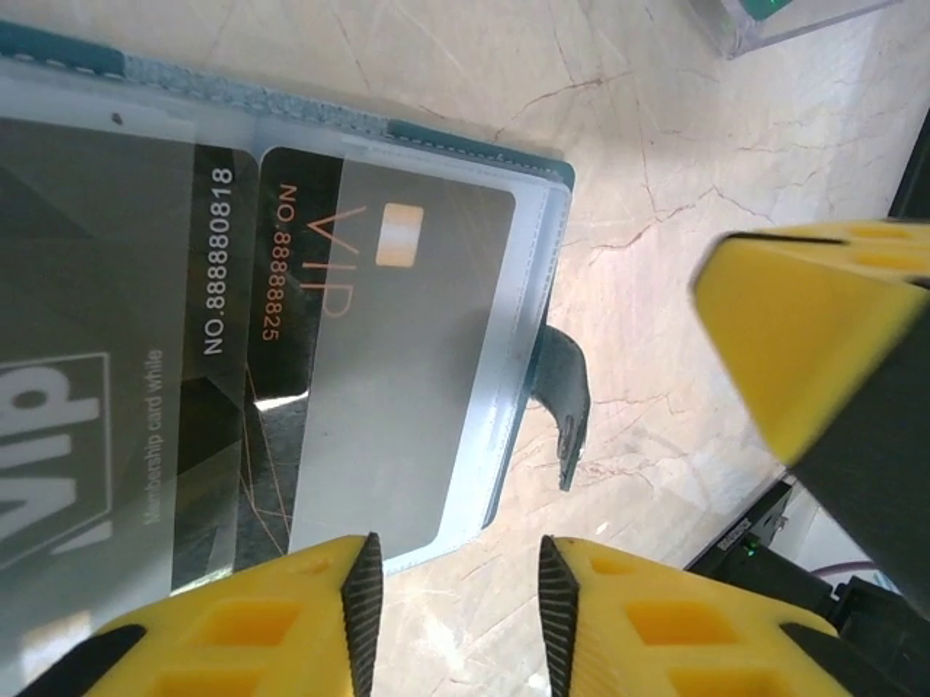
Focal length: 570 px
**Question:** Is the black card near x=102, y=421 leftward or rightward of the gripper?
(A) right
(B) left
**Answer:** B

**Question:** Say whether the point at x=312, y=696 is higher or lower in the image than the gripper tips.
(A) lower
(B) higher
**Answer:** A

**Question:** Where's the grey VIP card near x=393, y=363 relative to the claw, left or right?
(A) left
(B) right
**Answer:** A

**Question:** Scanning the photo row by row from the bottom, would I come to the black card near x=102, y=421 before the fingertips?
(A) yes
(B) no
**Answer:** B

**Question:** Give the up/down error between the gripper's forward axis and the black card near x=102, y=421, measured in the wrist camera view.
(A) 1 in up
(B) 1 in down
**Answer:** A

